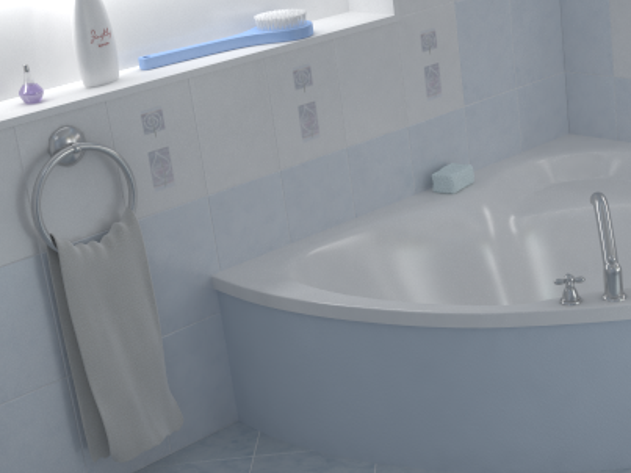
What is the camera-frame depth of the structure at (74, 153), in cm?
341.7
